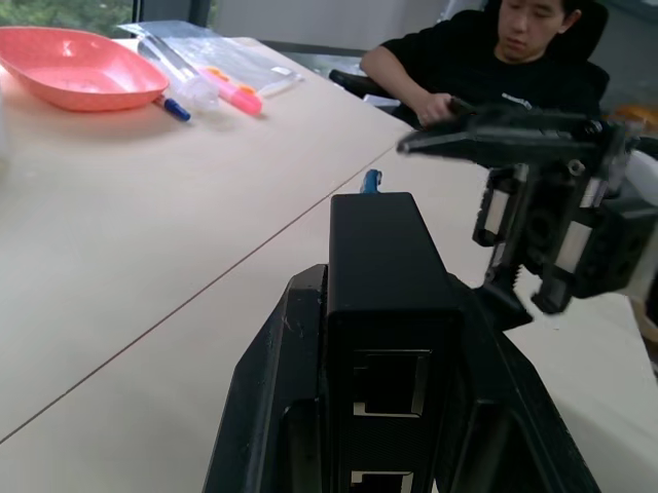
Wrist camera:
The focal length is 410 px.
Q: Give an estimate of the distance between the surface at (578, 222) and the surface at (483, 222). Report lengths in cm. Answer in JSON.
A: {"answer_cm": 3.5}
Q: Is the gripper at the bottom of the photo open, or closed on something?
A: It is closed on a black box-shaped object.
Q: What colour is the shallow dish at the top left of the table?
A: The dish is a pinkish coral colour.
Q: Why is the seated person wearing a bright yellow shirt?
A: The shirt is black, not yellow.
Q: the depth at the small black box at (389, 276)? Report lengths in cm. Answer in JSON.
A: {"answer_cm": 6.9}
